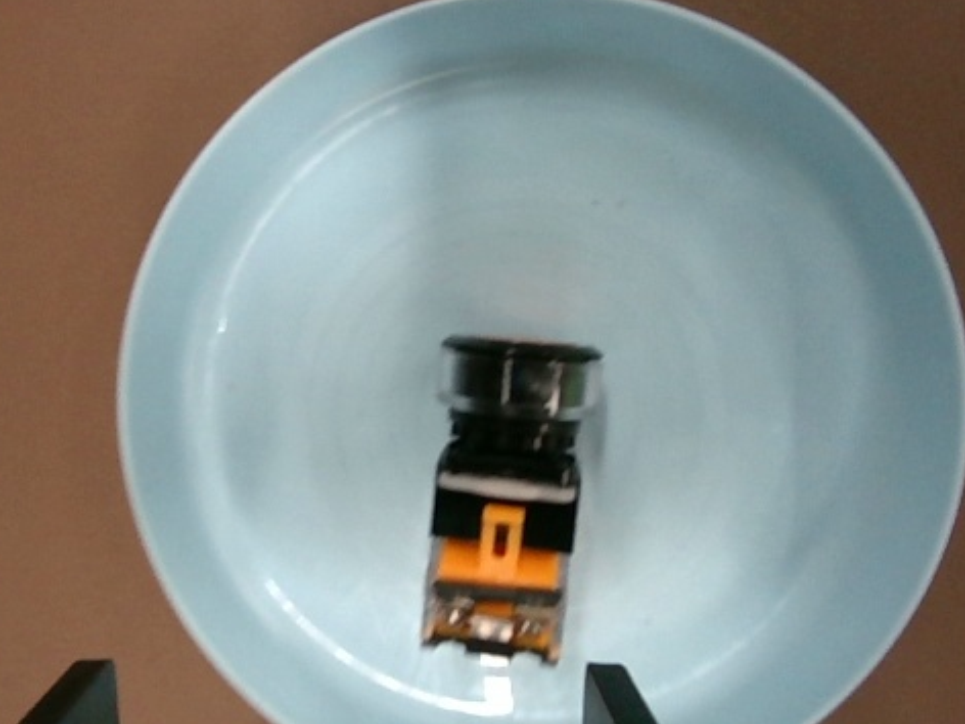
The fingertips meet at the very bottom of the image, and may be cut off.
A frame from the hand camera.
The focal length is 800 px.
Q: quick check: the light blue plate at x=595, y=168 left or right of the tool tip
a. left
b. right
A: b. right
